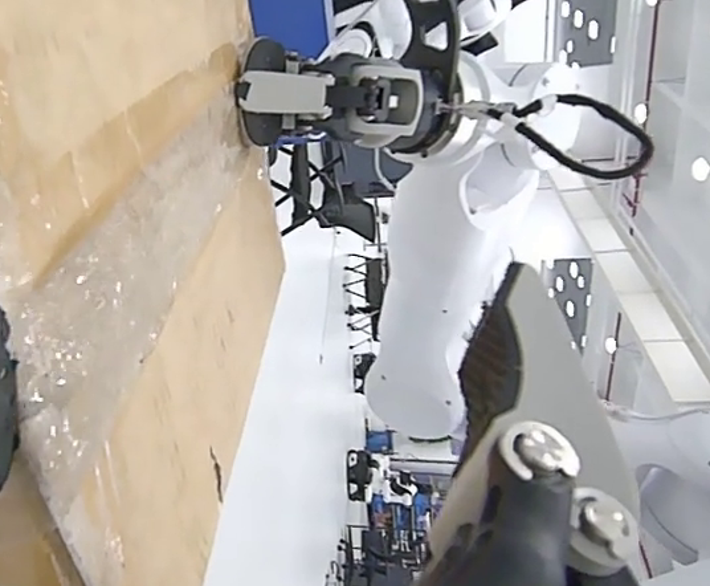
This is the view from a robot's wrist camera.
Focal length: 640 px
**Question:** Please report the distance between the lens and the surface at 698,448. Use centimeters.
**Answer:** The camera is 64.6 centimeters from the surface at 698,448.

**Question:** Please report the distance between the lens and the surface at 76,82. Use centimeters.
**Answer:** The camera is 13.6 centimeters from the surface at 76,82.

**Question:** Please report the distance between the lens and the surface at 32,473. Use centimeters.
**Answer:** The camera is 11.5 centimeters from the surface at 32,473.

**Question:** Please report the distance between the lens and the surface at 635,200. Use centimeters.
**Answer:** The camera is 807.2 centimeters from the surface at 635,200.

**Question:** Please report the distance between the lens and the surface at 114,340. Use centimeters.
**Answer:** The camera is 15.7 centimeters from the surface at 114,340.

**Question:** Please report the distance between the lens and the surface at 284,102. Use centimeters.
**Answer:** The camera is 33.8 centimeters from the surface at 284,102.

